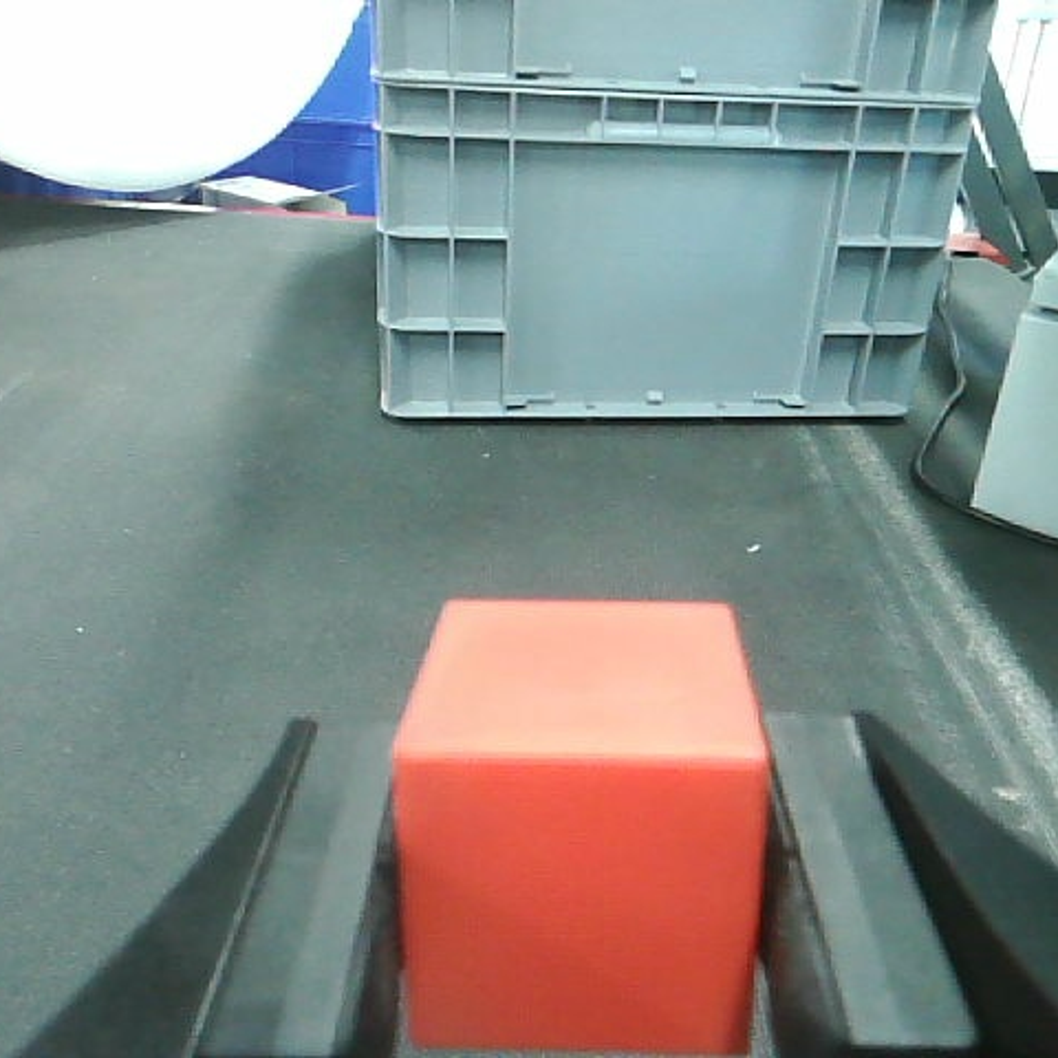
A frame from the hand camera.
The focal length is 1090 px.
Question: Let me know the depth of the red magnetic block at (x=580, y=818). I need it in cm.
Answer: Roughly 9.3 cm.

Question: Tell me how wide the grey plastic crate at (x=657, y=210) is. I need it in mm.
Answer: My estimate is 217 mm.

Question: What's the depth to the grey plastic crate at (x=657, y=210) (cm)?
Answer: Depth: 73.6 cm.

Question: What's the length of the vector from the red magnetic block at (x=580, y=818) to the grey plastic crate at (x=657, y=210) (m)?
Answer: 0.682 m or so.

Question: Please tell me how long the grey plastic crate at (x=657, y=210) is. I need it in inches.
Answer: About 15.1 in, I think.

